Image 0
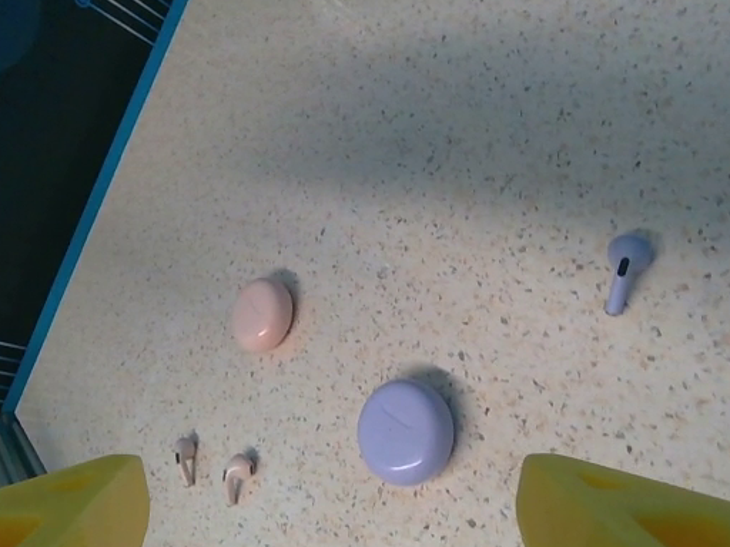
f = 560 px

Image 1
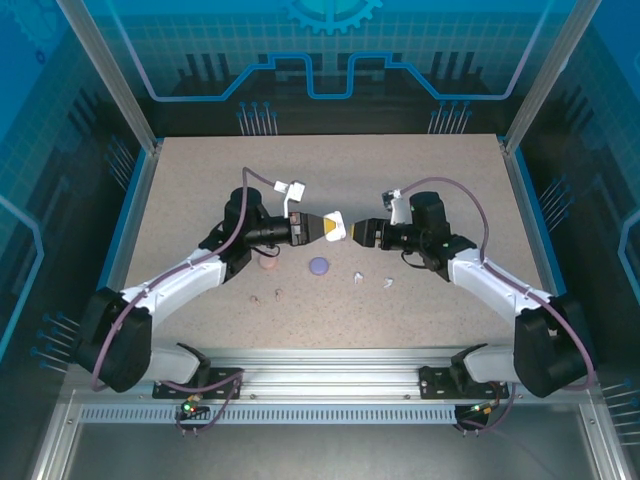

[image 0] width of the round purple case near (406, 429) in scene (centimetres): 4.7
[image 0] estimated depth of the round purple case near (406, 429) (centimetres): 25.4
